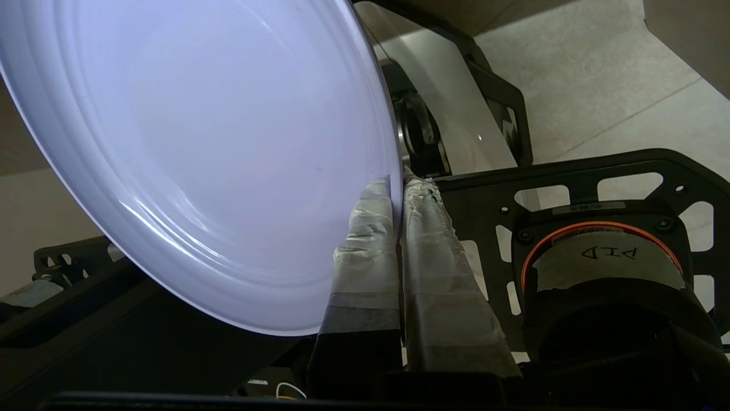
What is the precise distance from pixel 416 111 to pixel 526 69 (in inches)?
10.36

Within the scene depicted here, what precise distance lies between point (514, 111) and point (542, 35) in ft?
0.676

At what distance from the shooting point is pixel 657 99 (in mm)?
736

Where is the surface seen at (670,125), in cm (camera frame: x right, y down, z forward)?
(62.5, -16.4, 75.6)

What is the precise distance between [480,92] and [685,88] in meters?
0.441

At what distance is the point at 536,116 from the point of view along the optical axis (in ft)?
2.705

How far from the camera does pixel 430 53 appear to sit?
581 millimetres

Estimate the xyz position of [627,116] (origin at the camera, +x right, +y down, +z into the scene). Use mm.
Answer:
(546, -185, 771)

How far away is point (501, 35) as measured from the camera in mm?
743

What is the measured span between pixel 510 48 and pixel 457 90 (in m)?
0.245

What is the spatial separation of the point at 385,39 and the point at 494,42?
0.298m

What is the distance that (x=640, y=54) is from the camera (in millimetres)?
698

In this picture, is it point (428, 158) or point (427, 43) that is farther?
point (428, 158)

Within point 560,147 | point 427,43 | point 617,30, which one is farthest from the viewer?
point 560,147

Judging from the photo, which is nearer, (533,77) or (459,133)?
(459,133)

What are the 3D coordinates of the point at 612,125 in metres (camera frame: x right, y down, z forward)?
(0.527, -0.171, 0.789)

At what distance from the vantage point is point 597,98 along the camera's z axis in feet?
2.511

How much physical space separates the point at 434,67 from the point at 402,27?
78mm

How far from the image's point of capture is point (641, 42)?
0.686m

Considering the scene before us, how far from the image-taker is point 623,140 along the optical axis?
2.631 ft

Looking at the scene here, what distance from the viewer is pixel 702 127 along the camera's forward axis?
743 mm

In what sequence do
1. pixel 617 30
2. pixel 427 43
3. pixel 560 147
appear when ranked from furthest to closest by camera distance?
pixel 560 147
pixel 617 30
pixel 427 43

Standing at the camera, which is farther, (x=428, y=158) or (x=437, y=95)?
(x=428, y=158)
